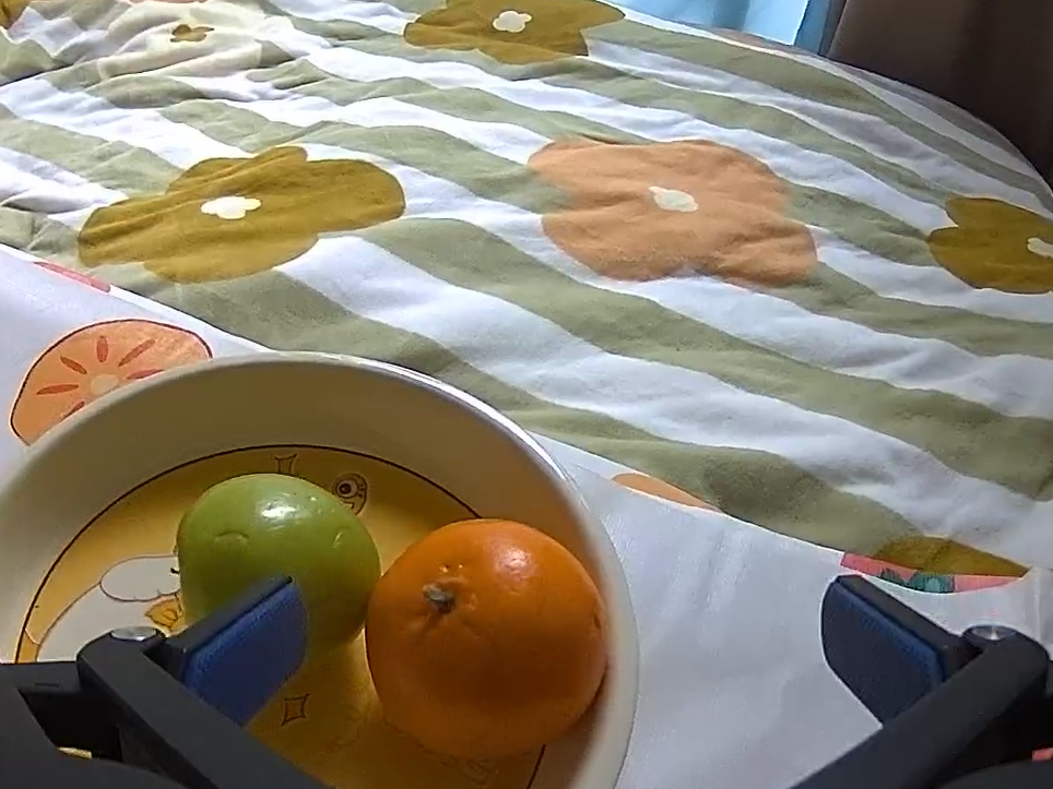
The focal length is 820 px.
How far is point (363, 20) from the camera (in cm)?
104.6
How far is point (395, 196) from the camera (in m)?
0.713
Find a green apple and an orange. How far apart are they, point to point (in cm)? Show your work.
Green apple: at (246, 530), depth: about 19.2 cm
Orange: at (482, 624), depth: about 17.7 cm
Difference across the image: about 6.3 cm
Depth difference = 19.2 - 17.7 = 1.5 cm
Total distance = sqrt(difference across the image^2 + depth difference^2) = sqrt(6.3^2 + 1.5^2) = 6.5 cm
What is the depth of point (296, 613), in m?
0.122
